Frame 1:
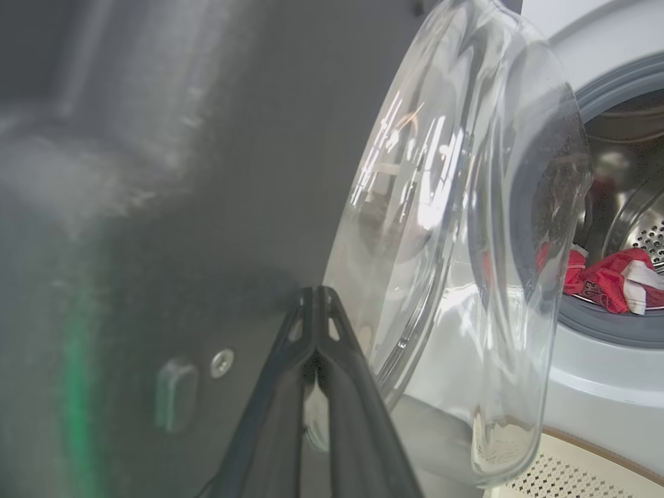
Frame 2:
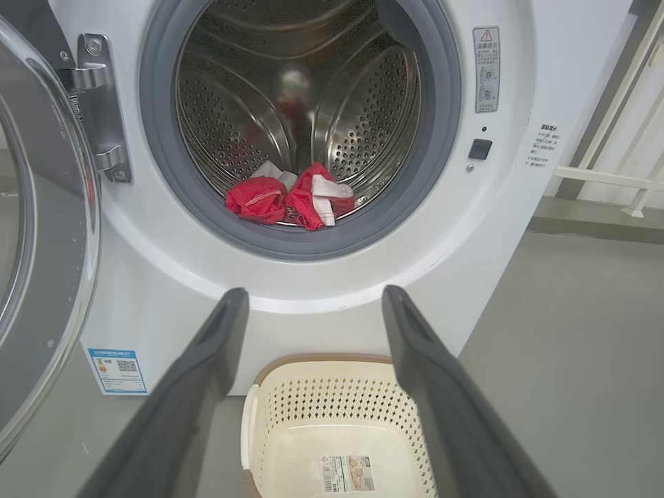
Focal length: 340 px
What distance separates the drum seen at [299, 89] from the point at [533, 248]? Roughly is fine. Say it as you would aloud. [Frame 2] forty inches
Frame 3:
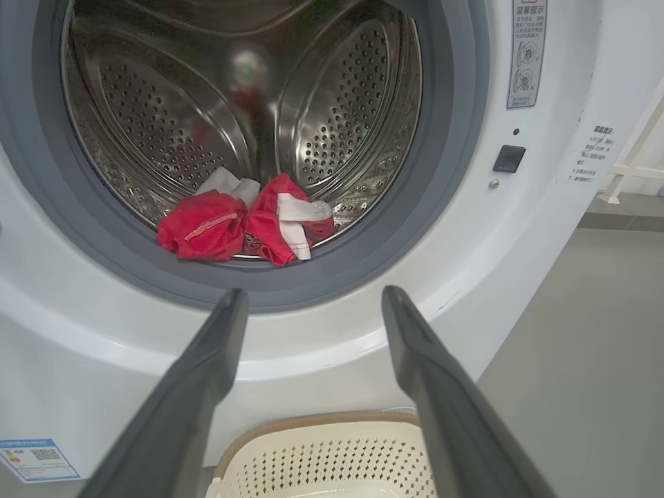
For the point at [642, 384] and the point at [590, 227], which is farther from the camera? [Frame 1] the point at [590, 227]
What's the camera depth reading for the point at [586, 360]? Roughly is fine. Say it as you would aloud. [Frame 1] nineteen inches
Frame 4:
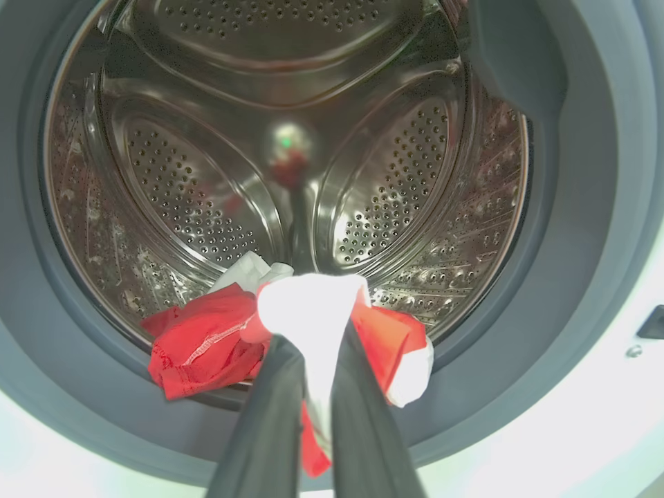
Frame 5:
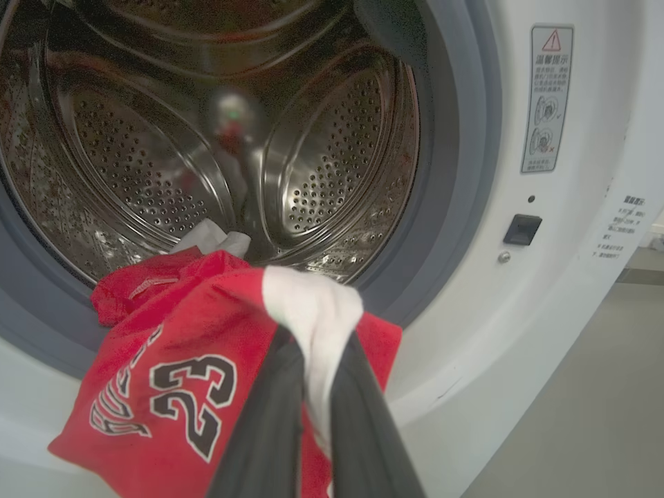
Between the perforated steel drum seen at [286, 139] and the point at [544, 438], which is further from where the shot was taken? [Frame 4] the perforated steel drum seen at [286, 139]
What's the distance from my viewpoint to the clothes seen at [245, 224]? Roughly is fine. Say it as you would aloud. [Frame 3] fifteen inches
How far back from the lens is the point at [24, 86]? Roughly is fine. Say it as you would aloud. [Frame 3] seven inches
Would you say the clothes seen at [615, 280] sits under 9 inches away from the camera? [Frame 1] no
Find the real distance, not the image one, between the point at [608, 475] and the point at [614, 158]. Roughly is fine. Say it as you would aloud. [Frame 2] fifty-two inches
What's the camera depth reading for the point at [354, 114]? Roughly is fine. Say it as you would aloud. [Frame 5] twenty inches
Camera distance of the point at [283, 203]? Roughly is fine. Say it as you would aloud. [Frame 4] nineteen inches
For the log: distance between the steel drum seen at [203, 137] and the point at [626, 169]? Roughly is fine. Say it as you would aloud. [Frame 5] nineteen inches
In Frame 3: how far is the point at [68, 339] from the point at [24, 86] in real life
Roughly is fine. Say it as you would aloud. eight inches
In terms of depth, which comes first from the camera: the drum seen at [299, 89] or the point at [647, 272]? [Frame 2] the drum seen at [299, 89]
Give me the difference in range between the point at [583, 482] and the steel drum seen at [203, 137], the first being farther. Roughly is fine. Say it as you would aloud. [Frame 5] four inches
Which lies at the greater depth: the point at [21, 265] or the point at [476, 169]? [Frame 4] the point at [476, 169]
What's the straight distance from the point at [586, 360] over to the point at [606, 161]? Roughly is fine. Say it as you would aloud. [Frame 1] sixteen inches
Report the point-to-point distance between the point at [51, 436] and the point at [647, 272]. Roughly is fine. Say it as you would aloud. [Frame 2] sixty-six inches
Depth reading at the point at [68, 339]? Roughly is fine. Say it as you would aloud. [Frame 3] eleven inches
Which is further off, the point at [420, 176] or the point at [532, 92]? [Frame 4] the point at [420, 176]
